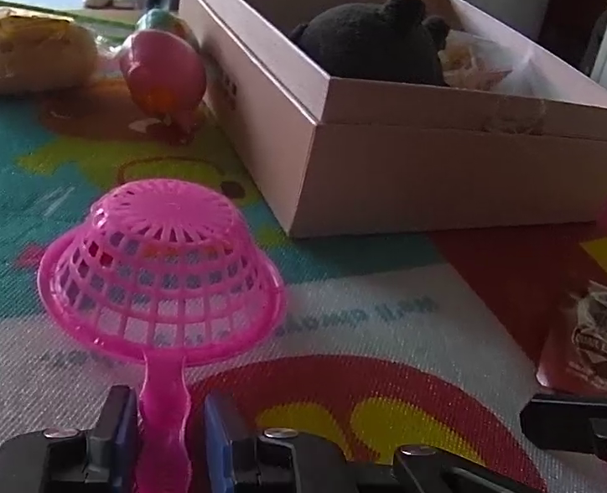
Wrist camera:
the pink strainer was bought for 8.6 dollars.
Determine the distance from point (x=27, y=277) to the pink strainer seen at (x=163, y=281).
6.6 cm
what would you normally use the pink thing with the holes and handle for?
it's normally used for scooping or straining things so liquid or sand drains out.
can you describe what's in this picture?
a pink plastic strainer lies upside down on a colorful printed mat between gripper jaws, with an open pale pink box holding a dark object behind it and a few other items around.
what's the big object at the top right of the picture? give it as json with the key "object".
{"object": "open box"}
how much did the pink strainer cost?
8.6 dollars
